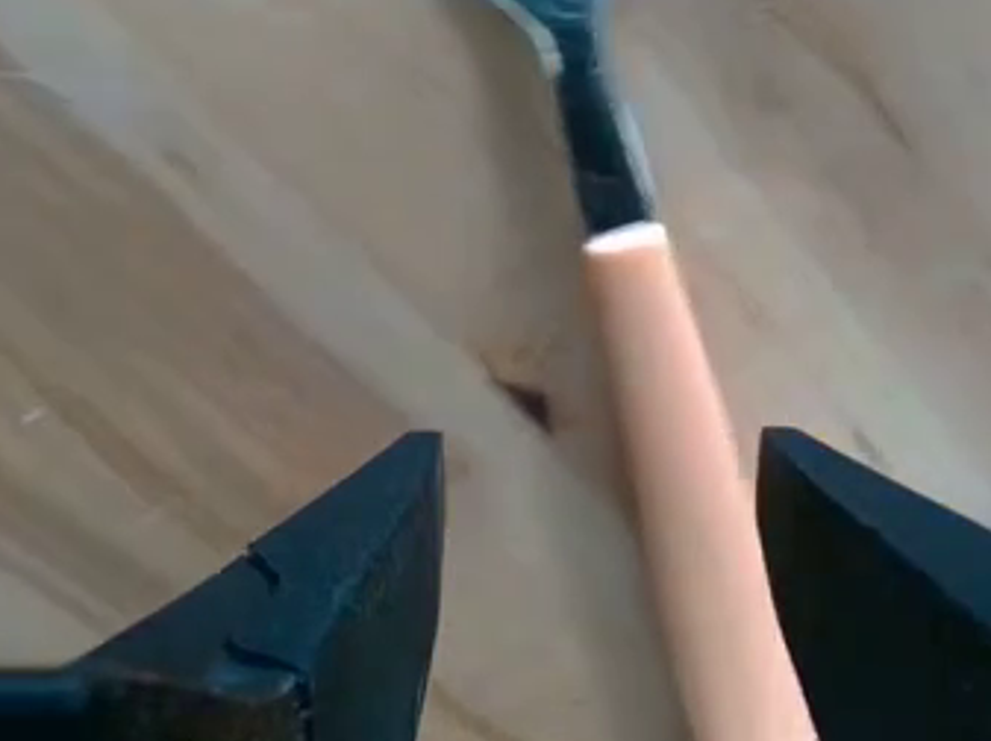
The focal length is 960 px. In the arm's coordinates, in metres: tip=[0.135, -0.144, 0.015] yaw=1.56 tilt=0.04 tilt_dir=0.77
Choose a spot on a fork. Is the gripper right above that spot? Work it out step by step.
Fork: pixel (627, 304)
Where the gripper would land: (590, 360)
Offset right in the picture ≈ 0.004 m
Offset up in the picture ≈ 0.010 m
Picture right, in the arm's axes = (cos(yaw), sin(yaw)) = (cos(1.56), sin(1.56)) = (0.011, 1.000)
Picture up, in the arm's axes = (-sin(yaw), cos(yaw)) = (-1.000, 0.011)
Move = offset right · picture right + offset up · picture up = 0.004 · (0.011, 1.000) + 0.010 · (-1.000, 0.011) = (-0.010, 0.004) m
Goal = tip + move = (0.135, -0.144) + (-0.010, 0.004) = (0.125, -0.140) m
Distance to move = √((-0.010)² + 0.004²) = 0.011 m
Lined up (within 0.02 m)? 0.011 < 0.02, so yes
